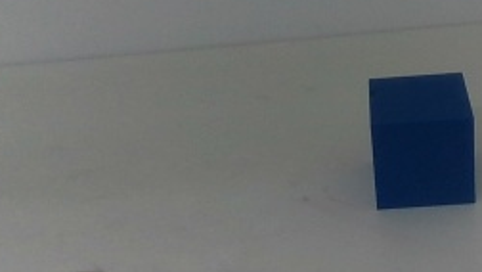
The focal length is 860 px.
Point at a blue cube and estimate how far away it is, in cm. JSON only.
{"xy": [423, 140], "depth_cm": 43.1}
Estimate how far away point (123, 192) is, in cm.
48.5
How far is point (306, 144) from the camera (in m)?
0.520
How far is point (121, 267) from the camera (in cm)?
42.3
